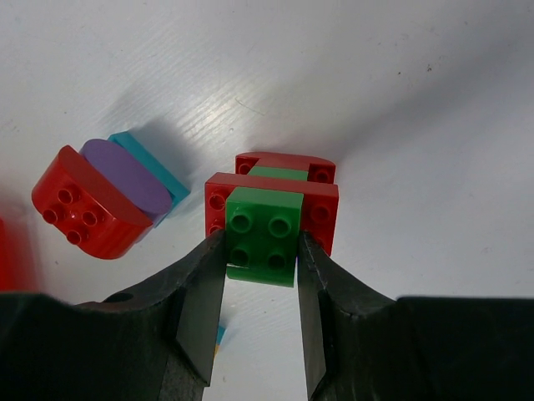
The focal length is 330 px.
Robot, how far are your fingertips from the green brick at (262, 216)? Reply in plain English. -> Around 1.7 centimeters to the green brick at (262, 216).
